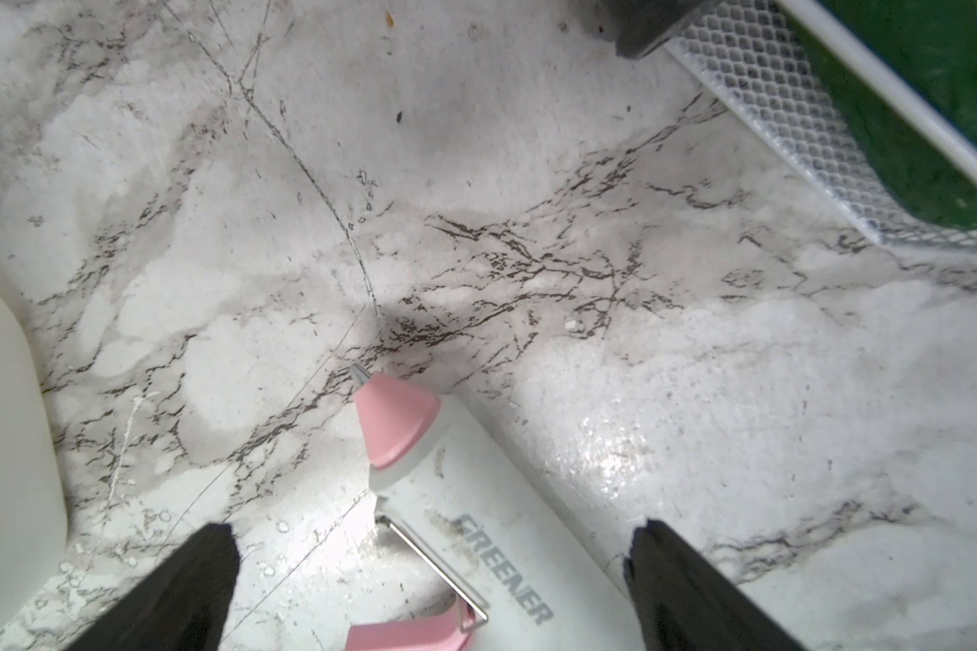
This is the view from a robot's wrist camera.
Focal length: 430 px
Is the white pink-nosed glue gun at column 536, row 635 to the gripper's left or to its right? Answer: right
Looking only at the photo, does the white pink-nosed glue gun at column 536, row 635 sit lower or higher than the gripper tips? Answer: lower
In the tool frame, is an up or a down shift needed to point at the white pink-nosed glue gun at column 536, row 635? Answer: down
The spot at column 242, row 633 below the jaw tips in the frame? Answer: yes
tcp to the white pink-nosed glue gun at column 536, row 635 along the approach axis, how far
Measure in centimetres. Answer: 1.9 cm
